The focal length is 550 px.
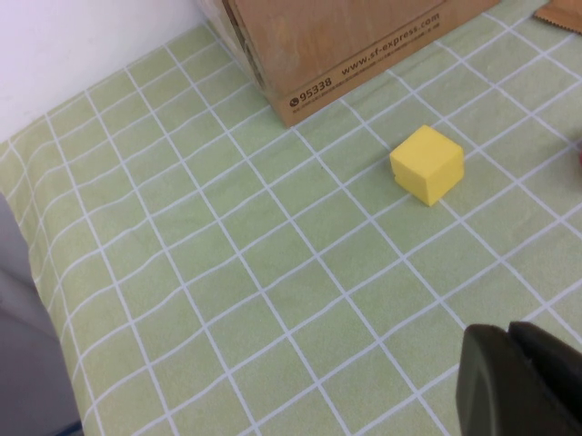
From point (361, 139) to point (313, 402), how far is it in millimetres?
215

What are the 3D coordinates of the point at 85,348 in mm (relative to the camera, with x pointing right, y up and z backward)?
(-154, -94, -420)

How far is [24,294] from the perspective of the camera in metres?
0.716

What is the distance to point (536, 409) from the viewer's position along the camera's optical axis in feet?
0.258

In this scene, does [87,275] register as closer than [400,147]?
No

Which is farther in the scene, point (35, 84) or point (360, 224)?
point (35, 84)

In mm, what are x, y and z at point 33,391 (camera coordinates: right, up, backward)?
(-417, -273, -908)

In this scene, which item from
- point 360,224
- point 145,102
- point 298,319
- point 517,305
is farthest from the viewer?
point 145,102

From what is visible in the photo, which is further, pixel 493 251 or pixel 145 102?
pixel 145 102

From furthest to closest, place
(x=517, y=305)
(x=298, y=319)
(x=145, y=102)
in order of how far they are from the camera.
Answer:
(x=145, y=102)
(x=298, y=319)
(x=517, y=305)

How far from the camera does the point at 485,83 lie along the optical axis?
44.8 cm

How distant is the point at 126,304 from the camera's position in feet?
1.408

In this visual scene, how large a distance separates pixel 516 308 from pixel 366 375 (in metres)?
0.104

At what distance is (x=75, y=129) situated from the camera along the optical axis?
56.2 centimetres

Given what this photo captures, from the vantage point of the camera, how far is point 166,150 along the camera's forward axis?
1.674 feet

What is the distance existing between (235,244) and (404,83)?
0.201 m

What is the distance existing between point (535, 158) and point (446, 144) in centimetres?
7.1

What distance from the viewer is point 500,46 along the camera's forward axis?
0.464 m

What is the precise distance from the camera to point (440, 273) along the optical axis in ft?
1.227

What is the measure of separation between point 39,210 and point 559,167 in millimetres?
444

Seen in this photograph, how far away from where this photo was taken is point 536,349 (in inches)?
3.83

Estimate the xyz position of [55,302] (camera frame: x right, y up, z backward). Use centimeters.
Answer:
(-19.4, -6.4, -46.4)
